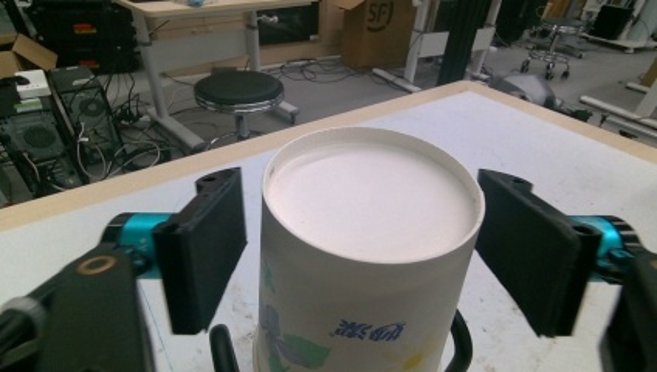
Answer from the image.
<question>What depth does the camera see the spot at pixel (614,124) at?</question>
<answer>200.2 centimeters</answer>
